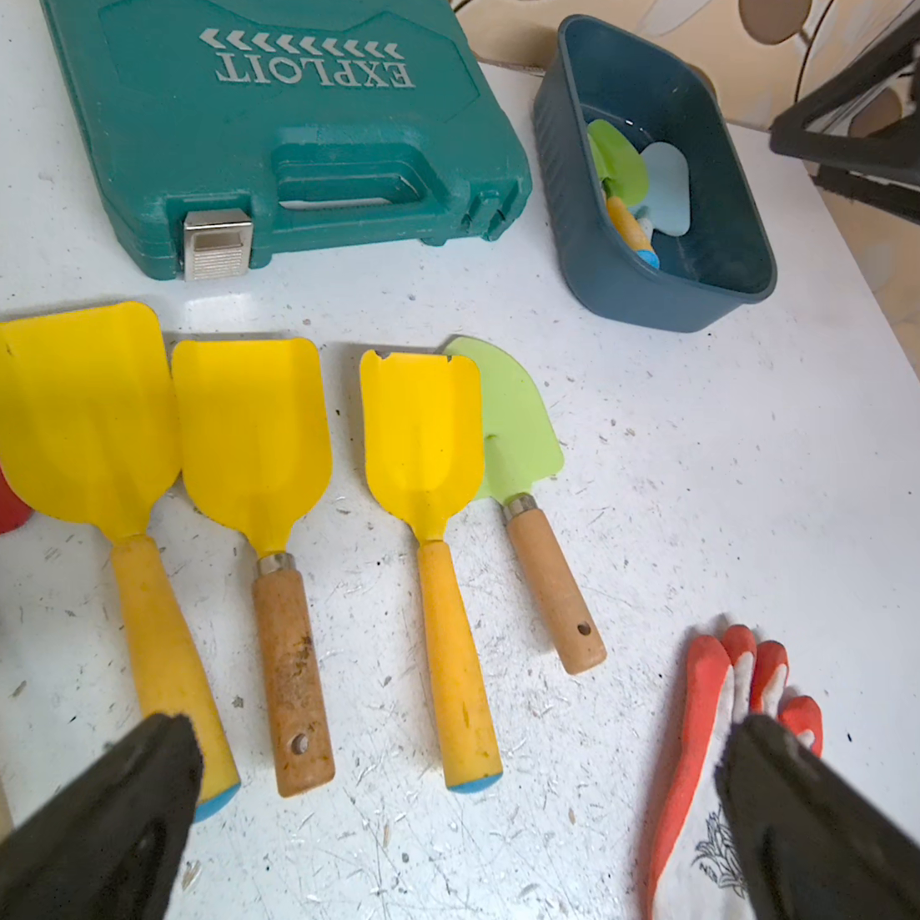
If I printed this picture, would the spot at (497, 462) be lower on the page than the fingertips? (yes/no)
no
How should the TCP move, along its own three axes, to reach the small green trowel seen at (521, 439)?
0.037 m to the right, 0.071 m down, 0.235 m forward
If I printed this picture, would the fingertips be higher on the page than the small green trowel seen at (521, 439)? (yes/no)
no
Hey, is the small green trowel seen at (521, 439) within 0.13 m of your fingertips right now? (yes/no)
no
